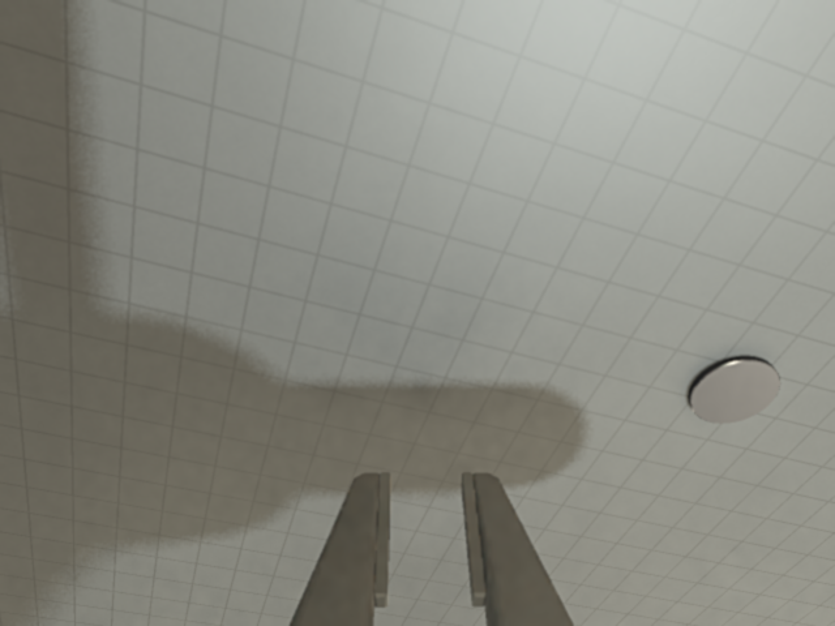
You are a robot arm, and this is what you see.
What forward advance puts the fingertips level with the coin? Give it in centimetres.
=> The coin lies ahead of the gripper tips, along the gripper axis, by 1.1 cm.
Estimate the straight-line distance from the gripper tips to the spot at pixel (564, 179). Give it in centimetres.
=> The spot at pixel (564, 179) sits 7.0 cm from the gripper's fingertips.
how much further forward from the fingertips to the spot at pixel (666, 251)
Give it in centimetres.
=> Only counting the approach direction, the spot at pixel (666, 251) is forward of the fingertip plane by 1.2 cm.
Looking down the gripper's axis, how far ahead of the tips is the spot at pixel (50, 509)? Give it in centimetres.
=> The along-axis distance from the fingertips to the spot at pixel (50, 509) works out to 1.6 cm.
